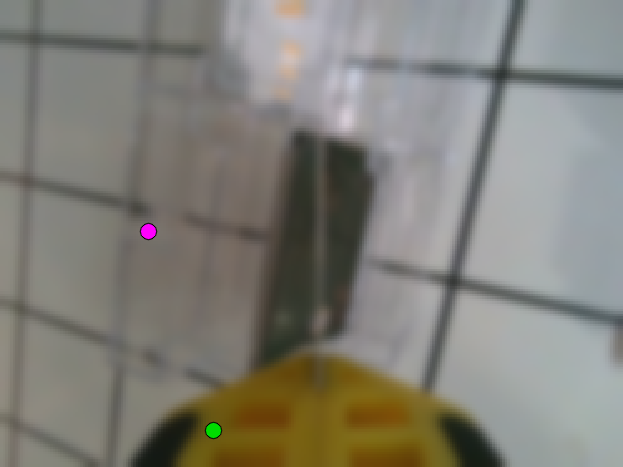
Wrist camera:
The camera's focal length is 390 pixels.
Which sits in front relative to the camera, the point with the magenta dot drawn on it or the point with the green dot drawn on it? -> The point with the green dot drawn on it
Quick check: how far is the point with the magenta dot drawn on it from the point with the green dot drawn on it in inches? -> Roughly 8.3 inches
